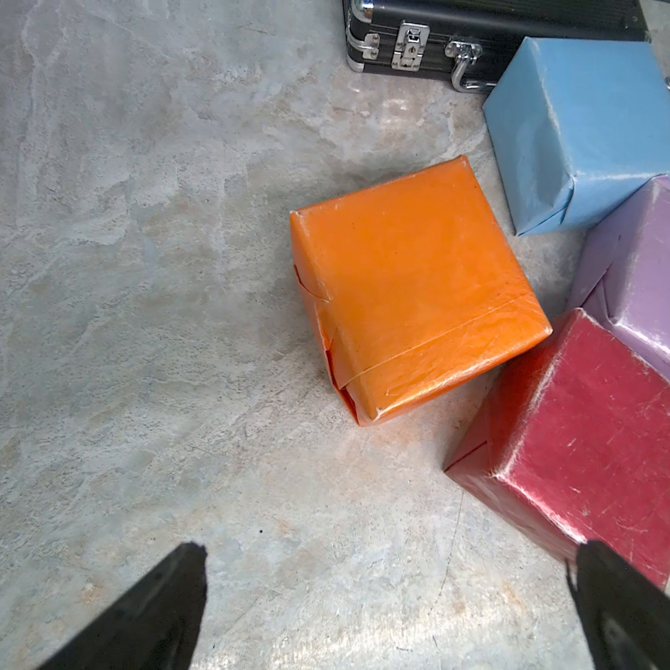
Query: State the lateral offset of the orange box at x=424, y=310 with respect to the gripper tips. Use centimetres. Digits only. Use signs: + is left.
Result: -2.2
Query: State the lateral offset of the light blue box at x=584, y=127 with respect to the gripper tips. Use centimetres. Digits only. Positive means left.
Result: -15.5
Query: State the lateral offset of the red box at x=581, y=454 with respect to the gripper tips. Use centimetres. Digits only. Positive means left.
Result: -12.1
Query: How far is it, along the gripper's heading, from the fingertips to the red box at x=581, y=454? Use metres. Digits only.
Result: 0.120
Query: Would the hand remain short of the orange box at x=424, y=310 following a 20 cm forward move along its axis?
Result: No.
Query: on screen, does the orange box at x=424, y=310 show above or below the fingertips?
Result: Above.
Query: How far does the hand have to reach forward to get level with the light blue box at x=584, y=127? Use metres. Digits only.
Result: 0.276
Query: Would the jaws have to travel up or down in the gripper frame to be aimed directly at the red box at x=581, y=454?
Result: down
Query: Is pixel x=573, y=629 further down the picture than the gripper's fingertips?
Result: Yes.
